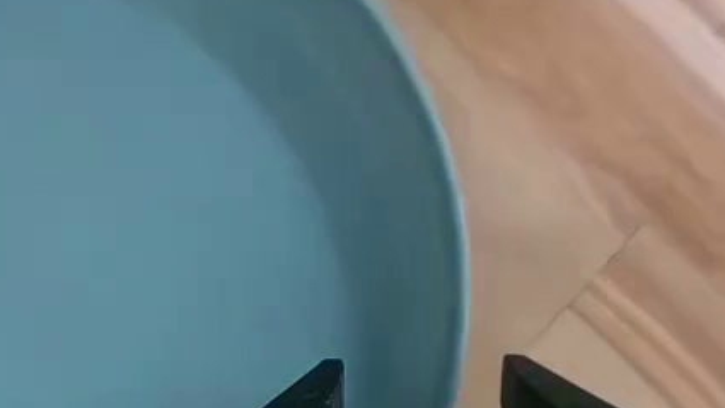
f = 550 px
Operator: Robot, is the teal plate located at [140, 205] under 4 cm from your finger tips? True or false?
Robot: false
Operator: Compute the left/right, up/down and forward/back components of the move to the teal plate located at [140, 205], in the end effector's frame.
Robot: 6.4 cm left, 2.9 cm up, 3.0 cm forward
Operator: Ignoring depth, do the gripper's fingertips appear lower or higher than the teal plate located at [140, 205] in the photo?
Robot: lower
